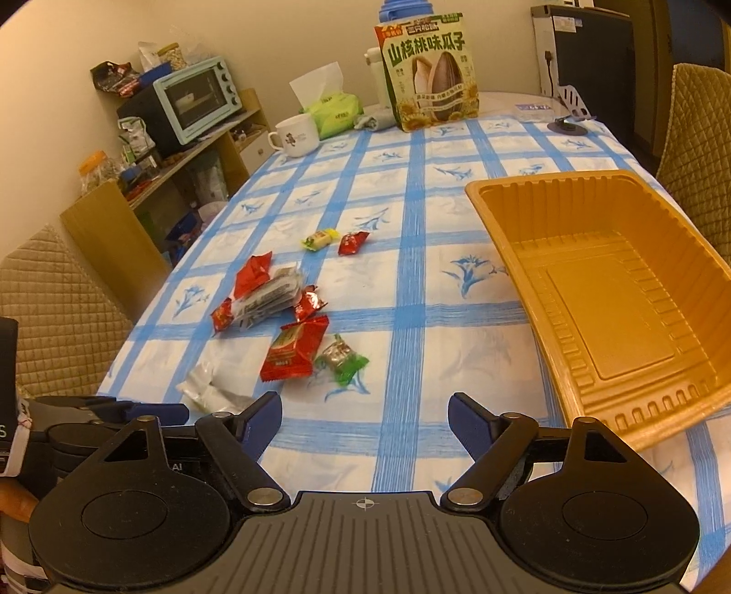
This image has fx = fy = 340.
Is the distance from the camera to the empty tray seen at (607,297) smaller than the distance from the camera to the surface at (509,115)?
yes
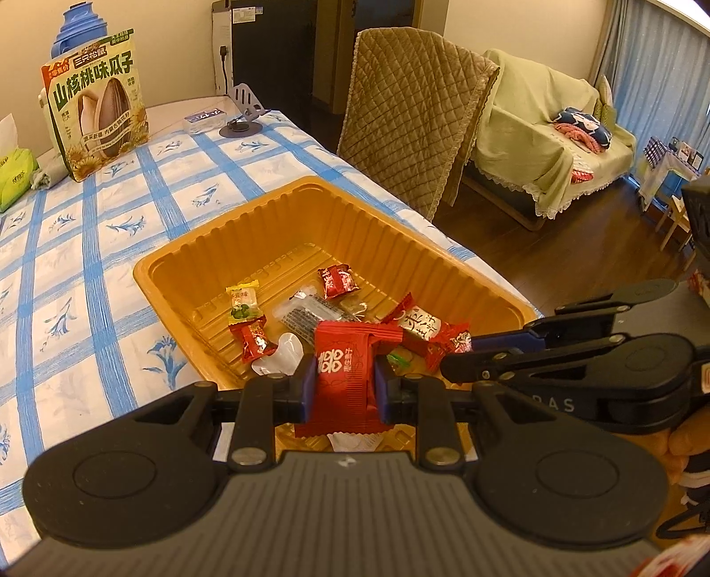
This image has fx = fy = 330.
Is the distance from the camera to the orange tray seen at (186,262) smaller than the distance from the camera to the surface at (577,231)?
yes
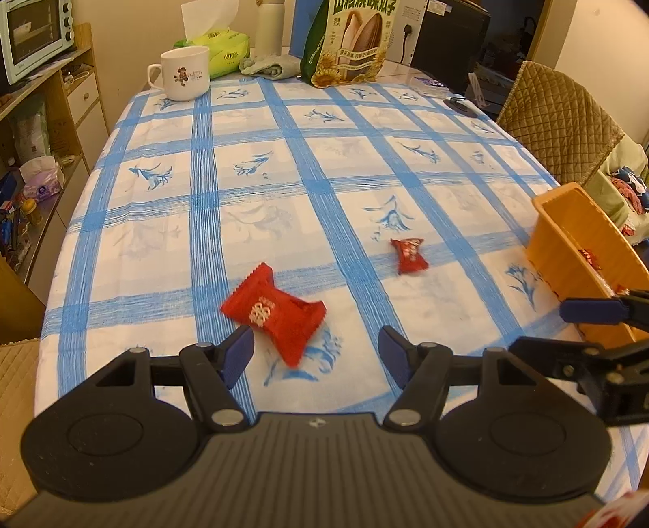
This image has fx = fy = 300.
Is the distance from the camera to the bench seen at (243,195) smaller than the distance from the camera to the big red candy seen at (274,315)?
no
